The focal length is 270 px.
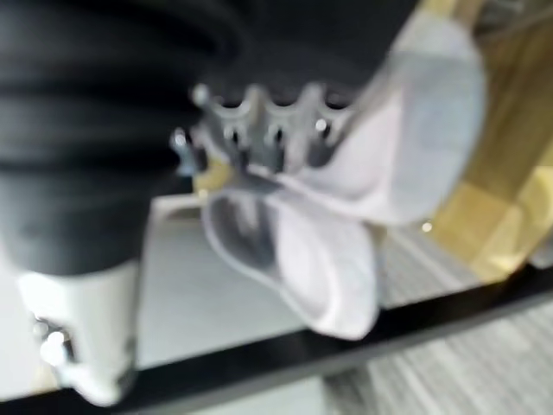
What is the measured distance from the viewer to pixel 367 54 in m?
0.06

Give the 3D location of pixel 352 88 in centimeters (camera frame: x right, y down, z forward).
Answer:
(2.3, -3.4, 7.1)

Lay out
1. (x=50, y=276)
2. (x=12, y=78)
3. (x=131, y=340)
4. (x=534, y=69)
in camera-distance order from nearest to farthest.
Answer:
1. (x=12, y=78)
2. (x=50, y=276)
3. (x=131, y=340)
4. (x=534, y=69)

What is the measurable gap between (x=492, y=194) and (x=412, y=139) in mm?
194

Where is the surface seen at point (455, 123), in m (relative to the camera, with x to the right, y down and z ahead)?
(0.079, -0.040, 0.113)

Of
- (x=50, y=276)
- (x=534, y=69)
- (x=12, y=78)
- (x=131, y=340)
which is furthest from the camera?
(x=534, y=69)

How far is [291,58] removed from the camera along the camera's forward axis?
0.200ft

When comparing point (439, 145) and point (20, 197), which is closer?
point (20, 197)

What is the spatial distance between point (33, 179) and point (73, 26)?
3.0 cm

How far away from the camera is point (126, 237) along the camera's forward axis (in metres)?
0.07

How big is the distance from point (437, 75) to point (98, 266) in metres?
0.14

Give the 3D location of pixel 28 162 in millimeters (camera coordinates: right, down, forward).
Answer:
(-45, -11, 53)

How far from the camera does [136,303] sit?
0.09m

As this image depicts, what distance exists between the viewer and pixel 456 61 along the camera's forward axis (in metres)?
0.11

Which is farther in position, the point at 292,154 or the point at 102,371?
the point at 292,154

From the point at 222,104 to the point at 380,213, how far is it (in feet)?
0.28

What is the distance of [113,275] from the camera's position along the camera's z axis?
0.07 meters

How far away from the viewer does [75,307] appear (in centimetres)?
7.3

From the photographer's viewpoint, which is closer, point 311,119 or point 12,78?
point 12,78

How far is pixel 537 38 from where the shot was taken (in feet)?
0.68

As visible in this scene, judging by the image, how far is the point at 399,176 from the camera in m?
0.12

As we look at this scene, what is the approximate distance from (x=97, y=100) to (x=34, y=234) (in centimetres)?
3.5

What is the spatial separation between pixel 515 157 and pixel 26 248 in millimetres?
319
